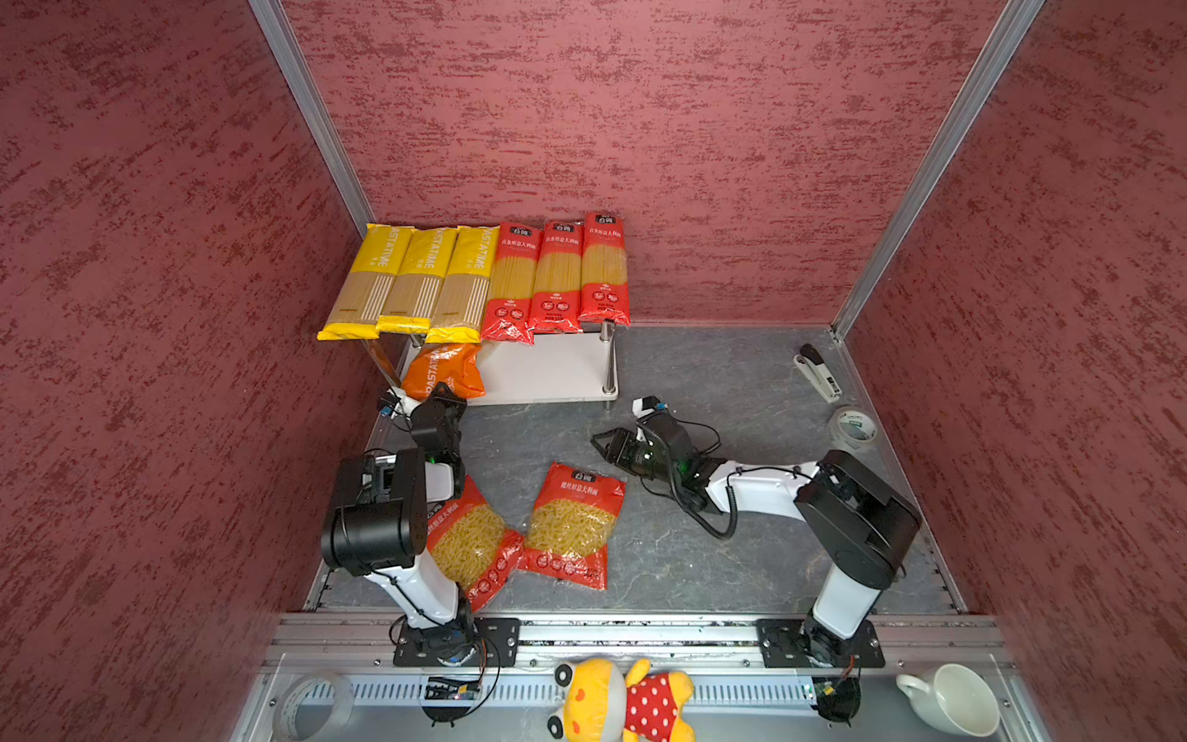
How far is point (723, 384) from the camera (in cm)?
111.5
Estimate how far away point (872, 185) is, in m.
0.953
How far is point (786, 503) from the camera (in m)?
0.547
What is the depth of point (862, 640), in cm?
75.8
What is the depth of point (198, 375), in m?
0.615
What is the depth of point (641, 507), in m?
0.910
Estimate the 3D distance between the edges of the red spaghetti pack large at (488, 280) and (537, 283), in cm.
8.6
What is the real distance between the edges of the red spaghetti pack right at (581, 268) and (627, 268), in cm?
8.4
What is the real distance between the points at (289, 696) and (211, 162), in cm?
79.3
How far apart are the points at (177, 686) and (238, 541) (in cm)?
18.0
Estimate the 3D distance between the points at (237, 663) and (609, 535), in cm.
61.0
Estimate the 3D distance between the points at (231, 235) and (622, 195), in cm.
68.3
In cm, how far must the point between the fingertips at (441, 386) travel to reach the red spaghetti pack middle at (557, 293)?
36.4
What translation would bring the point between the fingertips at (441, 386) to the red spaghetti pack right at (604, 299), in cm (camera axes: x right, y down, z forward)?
34.4, -15.4, -18.8
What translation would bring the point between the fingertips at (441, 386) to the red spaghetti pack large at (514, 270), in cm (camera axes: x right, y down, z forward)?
18.3, -21.2, -14.4
